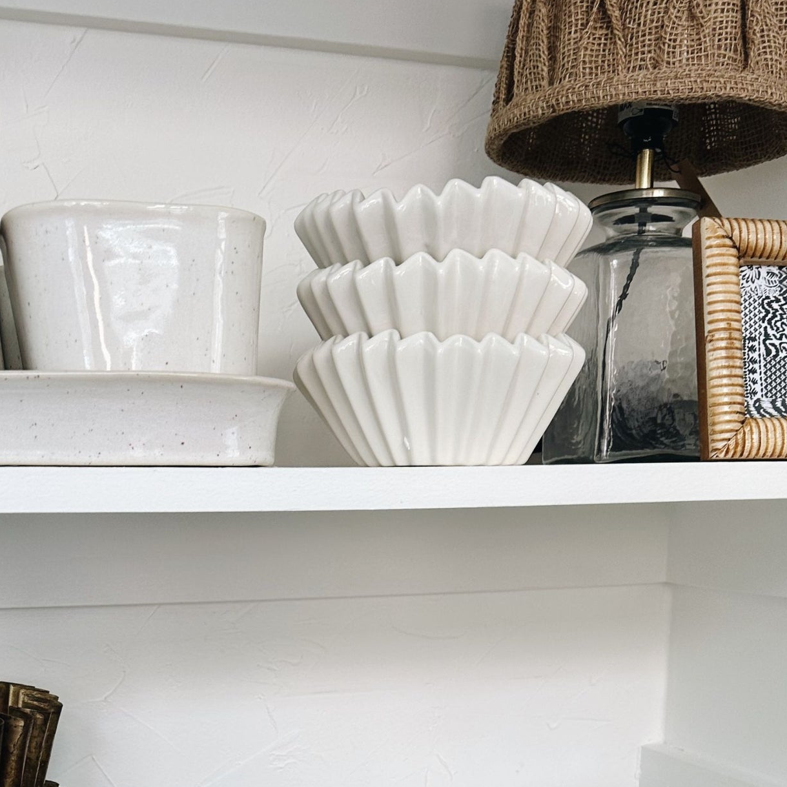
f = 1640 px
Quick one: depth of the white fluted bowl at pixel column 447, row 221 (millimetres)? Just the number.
945
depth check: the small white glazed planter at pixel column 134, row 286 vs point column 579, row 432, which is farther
point column 579, row 432
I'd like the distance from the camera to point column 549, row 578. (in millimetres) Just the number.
1291
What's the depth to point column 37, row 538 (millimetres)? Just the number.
1144
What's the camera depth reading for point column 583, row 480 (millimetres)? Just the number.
976
